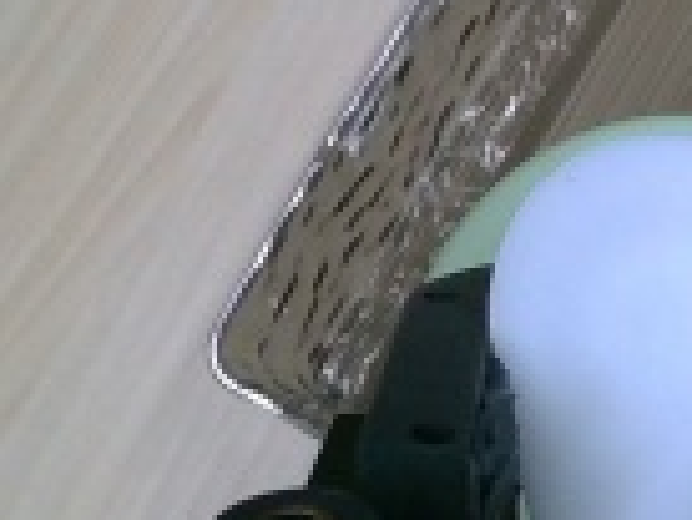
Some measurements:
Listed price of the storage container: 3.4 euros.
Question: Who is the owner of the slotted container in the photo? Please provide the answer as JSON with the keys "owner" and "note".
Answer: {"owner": null, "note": "The owner cannot be determined from the photo."}

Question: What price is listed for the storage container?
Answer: The listed price is 3.4 euros.

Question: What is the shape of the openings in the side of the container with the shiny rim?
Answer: The openings are narrow, elongated slots.

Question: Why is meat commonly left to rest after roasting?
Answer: Resting allows the juices to redistribute, so that less liquid is lost when the meat is carved.

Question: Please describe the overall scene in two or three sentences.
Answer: A container with shiny edges and rows of dark slots rests on a light surface with a wood-grain pattern. On the right, a smooth, pale bluish-white object appears in front of a pale green curved shape. A black part, apparently belonging to the gripper, is visible near the bottom.

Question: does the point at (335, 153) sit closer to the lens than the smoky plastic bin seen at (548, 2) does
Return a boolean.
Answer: true

